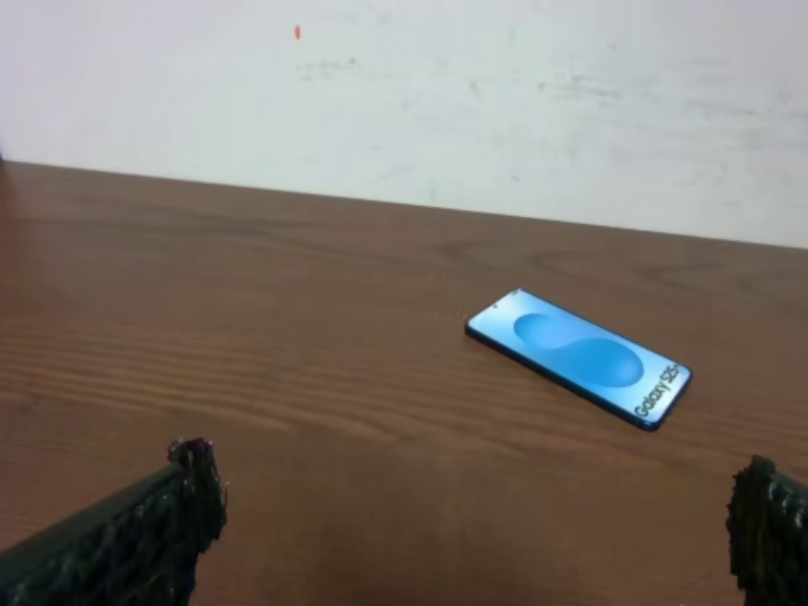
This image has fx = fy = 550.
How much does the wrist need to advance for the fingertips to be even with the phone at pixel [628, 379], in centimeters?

~24.0 cm.

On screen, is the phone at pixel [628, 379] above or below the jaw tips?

Above.

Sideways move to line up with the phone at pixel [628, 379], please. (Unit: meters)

Right 0.105 m.

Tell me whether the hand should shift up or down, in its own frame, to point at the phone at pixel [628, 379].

Down.

